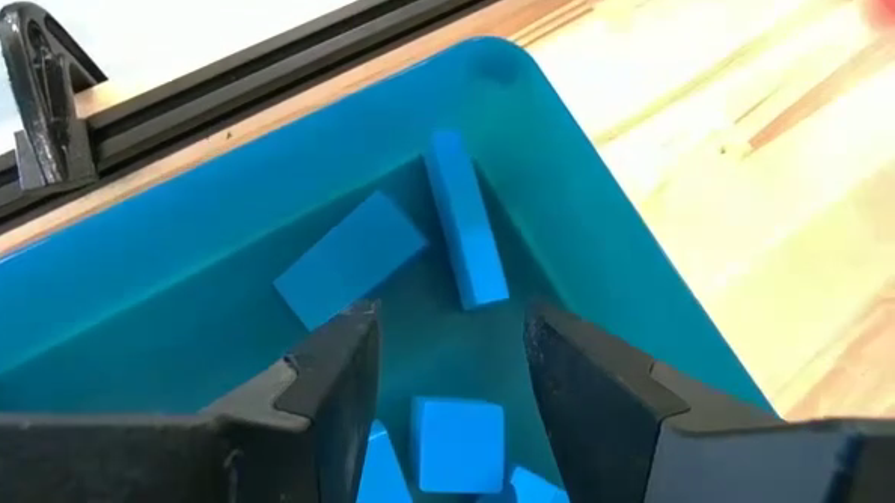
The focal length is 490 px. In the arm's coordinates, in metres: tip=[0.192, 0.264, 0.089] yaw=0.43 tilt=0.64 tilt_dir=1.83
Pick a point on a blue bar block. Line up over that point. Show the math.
Blue bar block: at (374, 240)
Going straight down, the gripper lands at: (410, 349)
Offset right in the image ≈ -0.018 m
Offset up in the image ≈ 0.043 m
Image right, in the arm's axes = (cos(yaw), sin(yaw)) = (cos(0.43), sin(0.43)) = (0.909, 0.417)
Image up, in the arm's axes = (-sin(yaw), cos(yaw)) = (-0.417, 0.909)
Move = offset right × image right + offset up × image up = -0.018 × (0.909, 0.417) + 0.043 × (-0.417, 0.909) = (-0.034, 0.032) m
Goal = tip + move = (0.192, 0.264) + (-0.034, 0.032) = (0.158, 0.296) m
Length of the move = √((-0.034)² + 0.032²) = 0.047 m
Lined up before the move (within 0.02 m)? 0.047 ≥ 0.02, so no
